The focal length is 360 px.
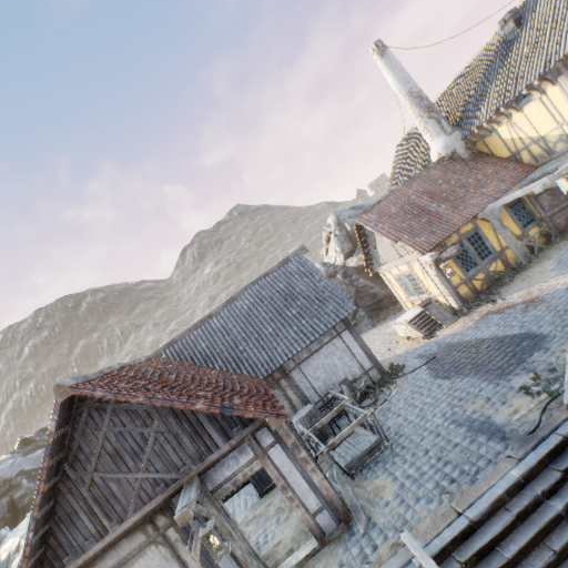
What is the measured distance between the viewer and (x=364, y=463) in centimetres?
915

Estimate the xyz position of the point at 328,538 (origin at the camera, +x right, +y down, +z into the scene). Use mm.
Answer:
(962, 5538, 7461)

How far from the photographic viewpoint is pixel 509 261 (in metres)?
15.5

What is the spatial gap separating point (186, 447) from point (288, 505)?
449 centimetres

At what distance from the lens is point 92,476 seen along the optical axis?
669cm

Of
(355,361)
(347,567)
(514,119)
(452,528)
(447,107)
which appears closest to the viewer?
(452,528)

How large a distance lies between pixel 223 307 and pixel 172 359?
114 inches

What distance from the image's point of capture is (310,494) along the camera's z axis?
24.9ft

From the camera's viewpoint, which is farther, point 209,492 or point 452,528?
point 209,492

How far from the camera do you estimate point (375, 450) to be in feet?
30.4

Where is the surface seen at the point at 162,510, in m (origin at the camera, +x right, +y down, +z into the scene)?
(-2.56, 4.77, 7.07)

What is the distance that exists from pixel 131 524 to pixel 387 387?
8909 millimetres

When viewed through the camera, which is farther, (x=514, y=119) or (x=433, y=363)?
(x=514, y=119)

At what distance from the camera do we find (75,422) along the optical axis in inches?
268

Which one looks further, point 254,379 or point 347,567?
point 254,379

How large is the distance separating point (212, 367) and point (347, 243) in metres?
14.4

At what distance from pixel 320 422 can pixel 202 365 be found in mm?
4941

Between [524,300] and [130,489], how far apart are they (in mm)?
13035

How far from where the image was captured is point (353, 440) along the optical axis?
1056 centimetres

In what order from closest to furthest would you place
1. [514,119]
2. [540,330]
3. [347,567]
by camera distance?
1. [347,567]
2. [540,330]
3. [514,119]

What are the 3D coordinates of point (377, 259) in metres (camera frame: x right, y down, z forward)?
(4.65, -1.19, 18.16)

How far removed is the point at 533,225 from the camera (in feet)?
51.9

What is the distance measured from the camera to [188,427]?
713cm
